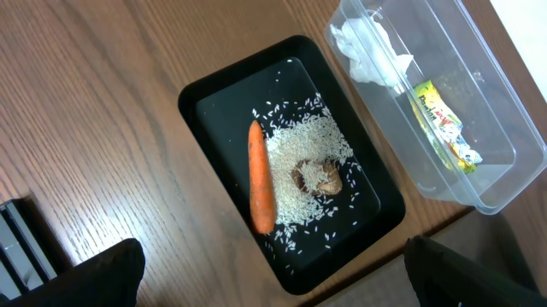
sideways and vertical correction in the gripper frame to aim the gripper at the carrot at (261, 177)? 1.7 centimeters left, then 9.9 centimeters down.
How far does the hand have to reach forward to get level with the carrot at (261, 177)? About 21.4 centimeters.
